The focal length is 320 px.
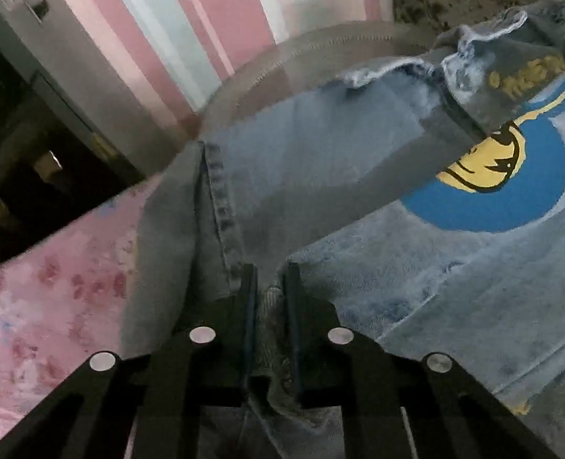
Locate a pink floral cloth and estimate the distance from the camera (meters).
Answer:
[49, 310], 0.220 meters

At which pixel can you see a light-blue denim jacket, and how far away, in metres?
(451, 268), 0.116 metres

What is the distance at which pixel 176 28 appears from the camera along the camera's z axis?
1.711ft

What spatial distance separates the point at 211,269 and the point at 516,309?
152 mm

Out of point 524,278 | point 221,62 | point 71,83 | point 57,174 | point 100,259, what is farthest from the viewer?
point 221,62

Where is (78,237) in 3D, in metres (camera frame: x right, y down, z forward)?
(-0.181, 0.011, 0.247)

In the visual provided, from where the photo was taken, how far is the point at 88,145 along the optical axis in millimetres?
331

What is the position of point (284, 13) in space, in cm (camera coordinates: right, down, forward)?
(0.9, -45.8, 57.6)

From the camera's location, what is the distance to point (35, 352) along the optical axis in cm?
20.5

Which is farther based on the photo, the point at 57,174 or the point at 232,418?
the point at 57,174

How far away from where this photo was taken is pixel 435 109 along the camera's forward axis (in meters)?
0.193

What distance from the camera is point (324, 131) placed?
20.3cm

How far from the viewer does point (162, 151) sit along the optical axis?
29.89 inches

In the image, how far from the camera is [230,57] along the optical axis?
0.626 meters

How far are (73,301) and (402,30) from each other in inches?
28.88

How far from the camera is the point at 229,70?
2.142ft

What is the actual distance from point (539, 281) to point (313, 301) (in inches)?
4.33

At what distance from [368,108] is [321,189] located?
0.235 feet

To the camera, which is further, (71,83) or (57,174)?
(57,174)
